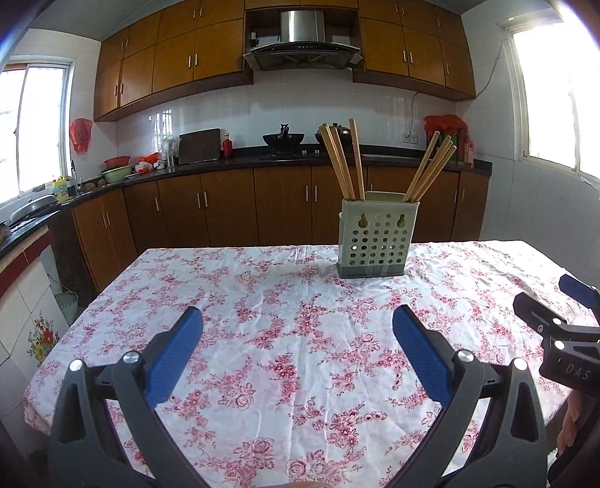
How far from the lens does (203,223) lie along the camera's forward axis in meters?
1.54

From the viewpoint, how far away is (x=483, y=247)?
488 mm

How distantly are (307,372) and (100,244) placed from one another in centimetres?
170.8

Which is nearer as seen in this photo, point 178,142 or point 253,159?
point 253,159

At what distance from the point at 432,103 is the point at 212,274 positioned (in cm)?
237.5

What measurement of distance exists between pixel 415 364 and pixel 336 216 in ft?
4.88

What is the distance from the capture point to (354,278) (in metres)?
0.40

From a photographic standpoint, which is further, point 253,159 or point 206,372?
point 253,159

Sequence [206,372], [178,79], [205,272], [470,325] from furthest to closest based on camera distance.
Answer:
[178,79] > [205,272] > [470,325] > [206,372]

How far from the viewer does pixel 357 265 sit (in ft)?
1.28

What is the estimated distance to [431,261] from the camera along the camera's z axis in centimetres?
44.0

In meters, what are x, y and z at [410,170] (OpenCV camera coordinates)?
(0.772, -0.512, 1.396)

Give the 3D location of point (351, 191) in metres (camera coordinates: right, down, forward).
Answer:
(0.078, -0.079, 0.327)

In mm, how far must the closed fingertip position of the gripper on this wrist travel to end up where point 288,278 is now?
272

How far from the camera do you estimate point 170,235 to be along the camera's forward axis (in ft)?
5.18

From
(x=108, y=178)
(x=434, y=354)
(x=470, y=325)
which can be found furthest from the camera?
(x=108, y=178)

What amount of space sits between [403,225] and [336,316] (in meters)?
0.18

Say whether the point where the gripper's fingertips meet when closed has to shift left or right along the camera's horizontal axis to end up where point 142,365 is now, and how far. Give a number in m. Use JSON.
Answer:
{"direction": "left", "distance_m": 0.056}

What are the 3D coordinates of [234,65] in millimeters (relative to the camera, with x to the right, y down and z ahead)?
(-465, -1300, 1252)

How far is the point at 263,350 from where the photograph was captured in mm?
254

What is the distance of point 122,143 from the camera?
1767 mm

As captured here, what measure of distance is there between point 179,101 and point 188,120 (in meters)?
0.25

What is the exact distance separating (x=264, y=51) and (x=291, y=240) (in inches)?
54.87

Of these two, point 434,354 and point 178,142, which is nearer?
point 434,354

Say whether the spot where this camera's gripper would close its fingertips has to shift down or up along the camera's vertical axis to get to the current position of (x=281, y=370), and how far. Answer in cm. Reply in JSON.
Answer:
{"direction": "down", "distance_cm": 10.3}

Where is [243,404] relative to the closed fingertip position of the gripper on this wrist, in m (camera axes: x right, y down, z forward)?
(-0.054, 0.122, 0.053)

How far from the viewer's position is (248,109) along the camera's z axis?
171.5cm
